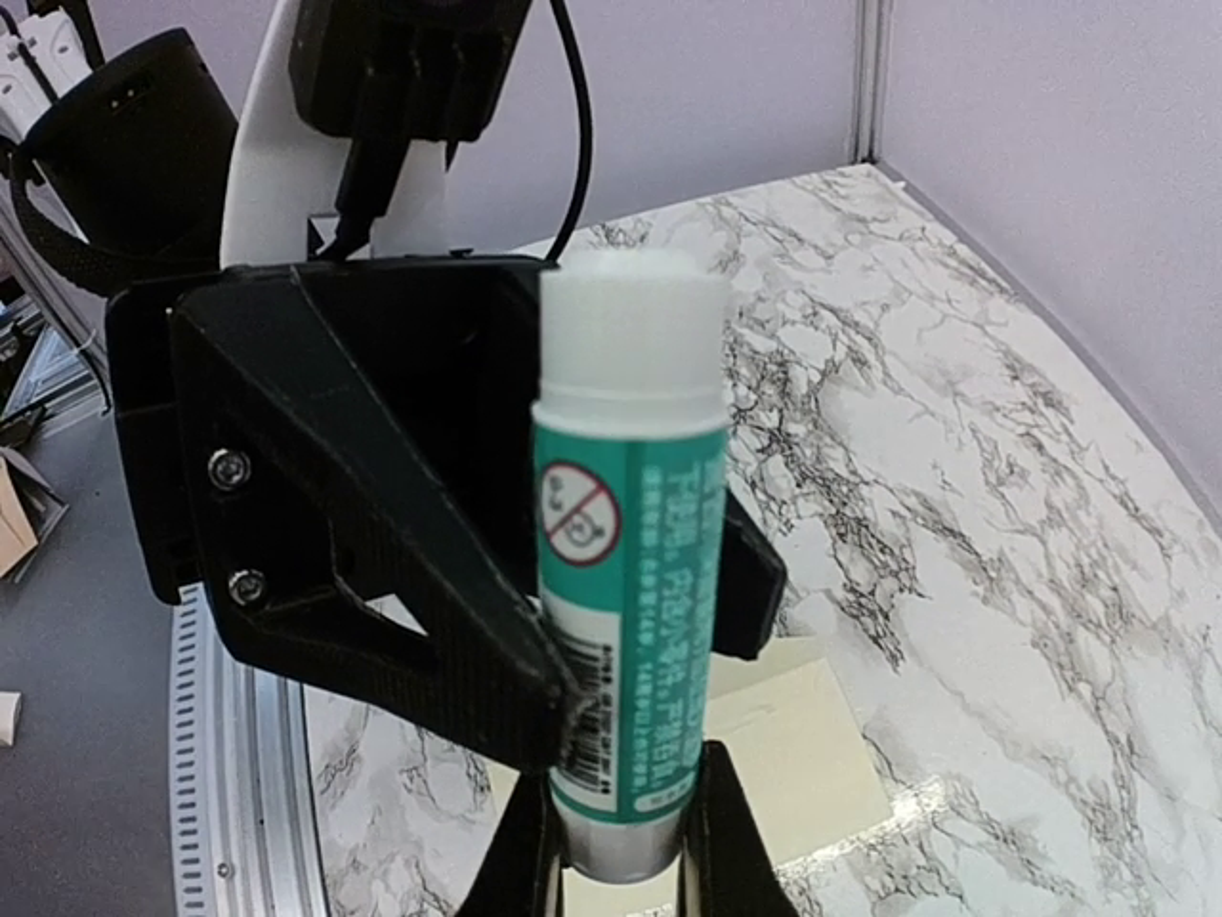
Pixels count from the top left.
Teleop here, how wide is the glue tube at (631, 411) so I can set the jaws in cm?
1.8 centimeters.

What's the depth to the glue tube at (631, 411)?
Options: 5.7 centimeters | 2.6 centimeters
5.7 centimeters

